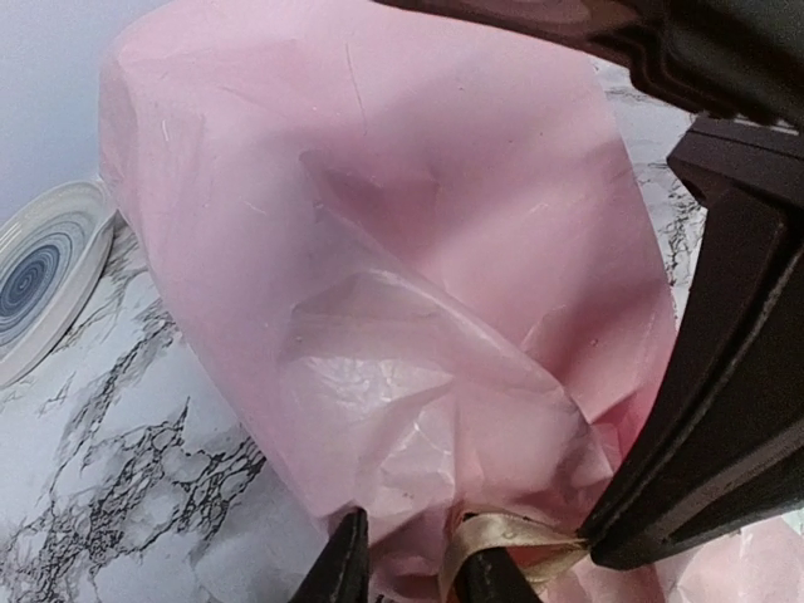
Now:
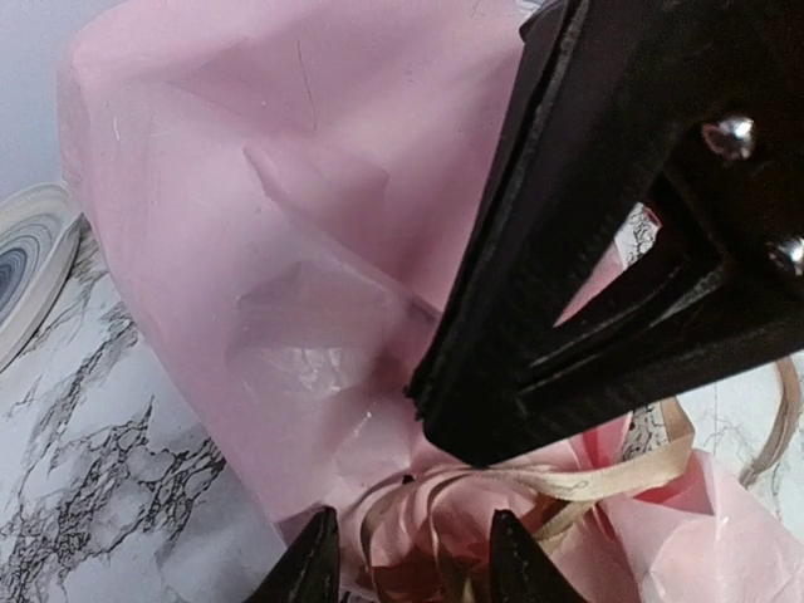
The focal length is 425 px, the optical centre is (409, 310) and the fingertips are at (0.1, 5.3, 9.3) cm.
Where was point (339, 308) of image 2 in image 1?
[392, 325]
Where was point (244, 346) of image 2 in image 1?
[295, 354]
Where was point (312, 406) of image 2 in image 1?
[361, 416]
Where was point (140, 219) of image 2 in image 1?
[187, 221]
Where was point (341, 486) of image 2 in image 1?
[385, 496]
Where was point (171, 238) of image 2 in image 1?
[221, 242]
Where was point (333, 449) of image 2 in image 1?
[380, 459]
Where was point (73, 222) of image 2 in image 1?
[108, 221]
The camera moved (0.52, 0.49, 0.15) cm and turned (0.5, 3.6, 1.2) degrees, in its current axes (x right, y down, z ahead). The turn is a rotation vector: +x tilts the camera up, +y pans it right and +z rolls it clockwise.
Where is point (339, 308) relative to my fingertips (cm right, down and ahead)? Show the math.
In image 1: (392, 325)
Lens distortion: small
Without the rotation = (392, 325) rotated by (-0.5, -3.6, -1.2) degrees = (366, 329)
Disparity in x = 366 − 339 = 27 px
Pixels from centre = 366 − 409 = -43 px
Depth = (focal length × move right − pixels from centre × move ahead) / disparity = (425 × 0.52 − (-43) × 0.15) / 27 = (221 − (-6.45)) / 27 = 227.45 / 27 = 8.4 cm
Right of the camera = (x − centre x) × depth / focal length = (339 − 409) × 8.4 / 425 = -1.4 cm
Down from the camera = (y − centre y) × depth / focal length = (308 − 310) × 8.4 / 425 = 0.0 cm
Offset = (right, down, depth) − fingertips = (-1.4, 0.0, 8.4) − (0.1, 5.3, 9.3) = (-1.5, -5.3, -0.9) cm
Would closing now pinch that exact spot? no
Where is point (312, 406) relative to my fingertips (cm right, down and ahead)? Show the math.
In image 1: (361, 416)
Lens distortion: too large to triangulate
Depth ≈ 9.1 cm
Right of the camera = (x − centre x) × depth / focal length = (312 − 409) × 9.1 / 425 = -2.1 cm
Down from the camera = (y − centre y) × depth / focal length = (406 − 310) × 9.1 / 425 = 2.1 cm
Offset = (right, down, depth) − fingertips = (-2.1, 2.1, 9.1) − (0.1, 5.3, 9.3) = (-2.2, -3.2, -0.2) cm
Would closing now pinch that exact spot? no
